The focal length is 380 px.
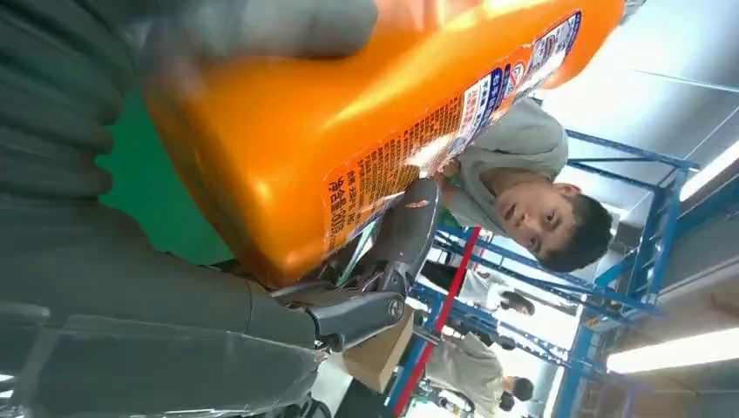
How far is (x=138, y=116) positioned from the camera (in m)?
0.27

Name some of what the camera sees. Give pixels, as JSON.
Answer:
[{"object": "bottle", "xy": [348, 131]}]

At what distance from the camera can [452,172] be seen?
3.107 feet

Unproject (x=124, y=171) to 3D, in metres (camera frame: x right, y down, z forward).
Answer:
(-0.177, -0.030, 0.270)

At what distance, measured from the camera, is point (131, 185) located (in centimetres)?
27.9

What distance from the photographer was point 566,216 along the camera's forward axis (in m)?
0.70

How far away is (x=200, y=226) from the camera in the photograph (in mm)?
362

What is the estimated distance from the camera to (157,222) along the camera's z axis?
313 mm

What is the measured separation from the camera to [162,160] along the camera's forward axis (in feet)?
0.97

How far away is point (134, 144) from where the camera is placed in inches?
10.66
